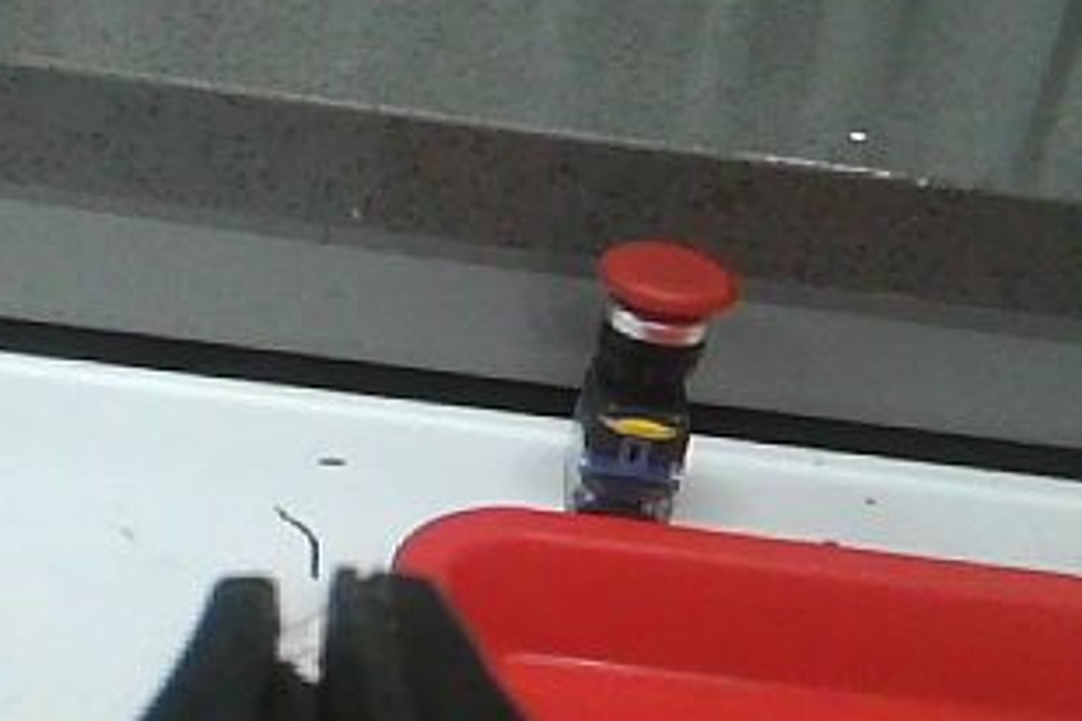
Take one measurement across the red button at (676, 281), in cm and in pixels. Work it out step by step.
Actual size ≈ 3.7 cm
Endpoints: (604, 281), (733, 281)
Size in pixels = 733 − 604 = 129 px
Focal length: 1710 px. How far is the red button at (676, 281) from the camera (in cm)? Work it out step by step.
Distance = focal length × actual size / size in pixels = 1710 × 3.7 / 129 = 49.0 cm
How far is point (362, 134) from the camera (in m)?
0.513
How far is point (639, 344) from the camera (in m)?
0.473
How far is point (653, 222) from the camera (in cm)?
52.3
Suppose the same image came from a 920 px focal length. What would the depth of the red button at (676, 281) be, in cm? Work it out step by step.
Distance = focal length × actual size / size in pixels = 920 × 3.7 / 129 = 26.4 cm
